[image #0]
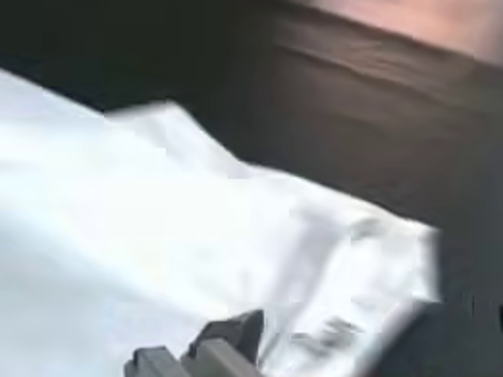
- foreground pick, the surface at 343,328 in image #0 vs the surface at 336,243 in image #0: surface at 343,328 in image #0
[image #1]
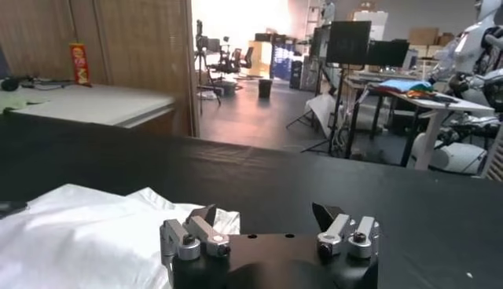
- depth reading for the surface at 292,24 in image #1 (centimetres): 584
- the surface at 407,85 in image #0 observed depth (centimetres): 52
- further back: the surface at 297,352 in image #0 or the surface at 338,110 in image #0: surface at 338,110 in image #0
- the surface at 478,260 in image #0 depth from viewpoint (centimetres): 32
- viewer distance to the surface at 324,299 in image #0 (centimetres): 29
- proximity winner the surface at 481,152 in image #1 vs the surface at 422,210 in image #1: surface at 422,210 in image #1
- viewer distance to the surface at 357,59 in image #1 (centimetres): 201
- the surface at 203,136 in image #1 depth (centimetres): 307
